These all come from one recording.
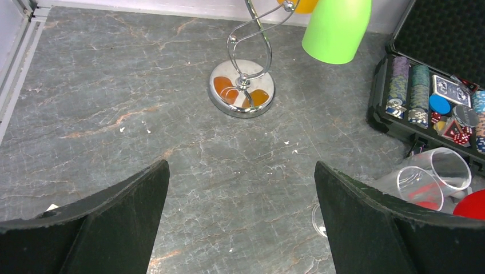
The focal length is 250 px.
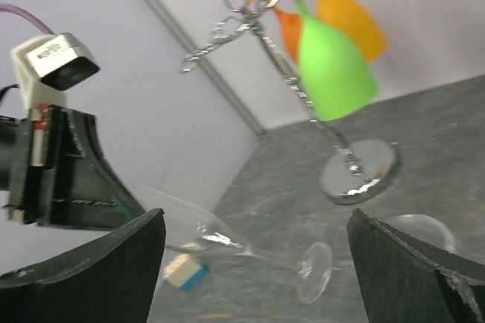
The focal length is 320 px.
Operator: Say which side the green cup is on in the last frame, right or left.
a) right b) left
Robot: a
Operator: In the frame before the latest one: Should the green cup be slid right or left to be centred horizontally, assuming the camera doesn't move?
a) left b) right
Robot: a
